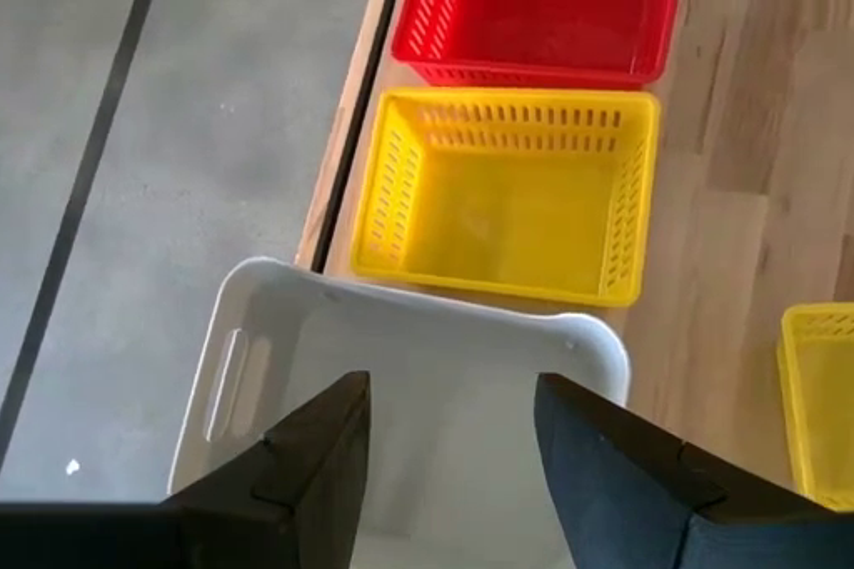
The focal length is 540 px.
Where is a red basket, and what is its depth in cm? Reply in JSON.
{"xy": [532, 39], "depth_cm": 37.5}
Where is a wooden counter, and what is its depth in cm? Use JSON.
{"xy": [811, 151], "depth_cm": 33.9}
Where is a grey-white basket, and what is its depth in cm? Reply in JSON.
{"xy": [396, 376], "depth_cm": 34.4}
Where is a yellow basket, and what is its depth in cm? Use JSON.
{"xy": [507, 197], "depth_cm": 35.4}
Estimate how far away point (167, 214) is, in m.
1.519
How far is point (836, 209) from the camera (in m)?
0.330
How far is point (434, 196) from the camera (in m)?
0.367
